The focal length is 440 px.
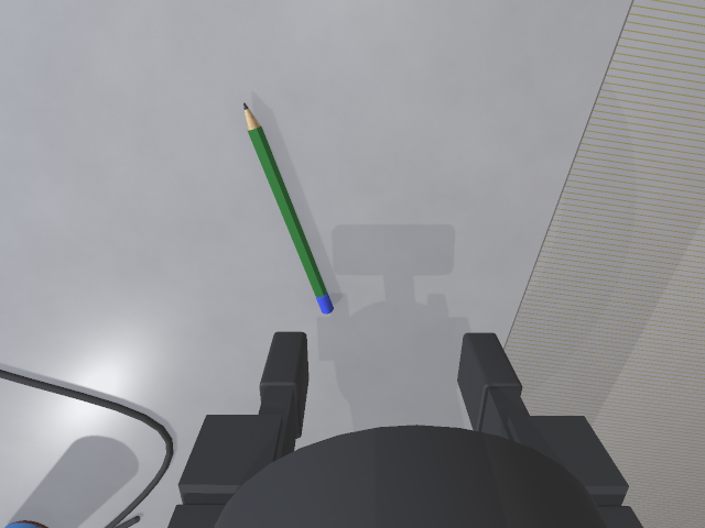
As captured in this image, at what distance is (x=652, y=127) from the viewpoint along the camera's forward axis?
1069 millimetres

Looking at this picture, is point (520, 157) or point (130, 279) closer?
point (520, 157)

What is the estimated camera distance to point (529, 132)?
0.839ft

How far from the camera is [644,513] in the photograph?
1.727 m

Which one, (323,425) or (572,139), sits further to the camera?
(323,425)

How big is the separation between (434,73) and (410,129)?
32mm

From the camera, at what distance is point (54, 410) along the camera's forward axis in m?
0.364

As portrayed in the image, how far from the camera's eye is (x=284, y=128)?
25.7 cm

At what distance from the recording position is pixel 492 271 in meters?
0.297

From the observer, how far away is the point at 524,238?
0.286 meters

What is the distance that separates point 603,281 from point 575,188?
12.16 inches

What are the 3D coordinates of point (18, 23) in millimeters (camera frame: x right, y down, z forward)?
(-180, -129, 235)

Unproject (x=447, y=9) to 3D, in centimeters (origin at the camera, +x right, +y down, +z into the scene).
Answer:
(5.0, -13.3, 22.9)

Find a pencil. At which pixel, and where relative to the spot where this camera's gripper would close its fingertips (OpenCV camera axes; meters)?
[288,210], offset (-0.050, -0.062, 0.136)

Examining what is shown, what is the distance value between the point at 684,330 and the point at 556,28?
1.465 meters

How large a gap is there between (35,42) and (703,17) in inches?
49.73

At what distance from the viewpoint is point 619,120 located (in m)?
1.064

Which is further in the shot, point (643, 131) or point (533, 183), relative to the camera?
point (643, 131)
